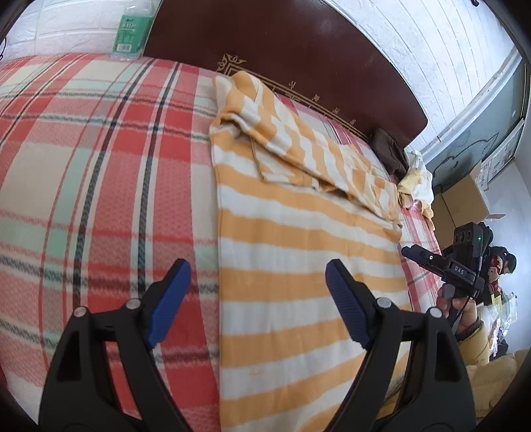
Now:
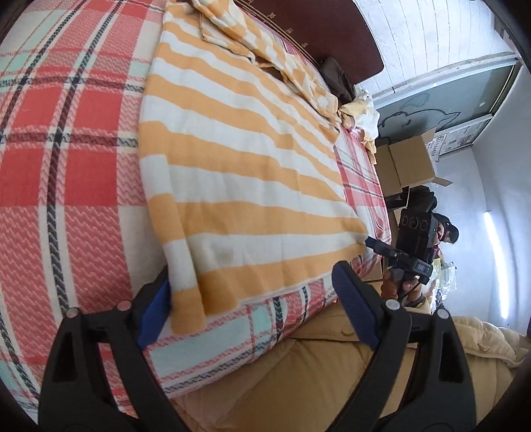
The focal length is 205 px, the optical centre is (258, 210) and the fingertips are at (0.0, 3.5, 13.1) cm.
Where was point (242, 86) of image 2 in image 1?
[313, 237]
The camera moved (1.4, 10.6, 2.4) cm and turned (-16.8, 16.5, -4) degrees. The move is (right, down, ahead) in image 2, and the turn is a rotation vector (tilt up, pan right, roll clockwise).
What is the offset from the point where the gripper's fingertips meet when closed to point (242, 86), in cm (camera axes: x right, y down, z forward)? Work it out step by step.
Match in image 1: (313, 237)
Lens distortion: too large to triangulate
Depth by eye ≈ 20.0 cm
Right of the camera ≈ -1.8 cm
Down from the camera ≈ -14.0 cm
From the fingertips = (right, down, depth) - fingertips = (-1.8, -14.0, 20.0) - (0.0, 3.5, 13.1) = (-1.8, -17.5, 6.9) cm
Between the fingers? no
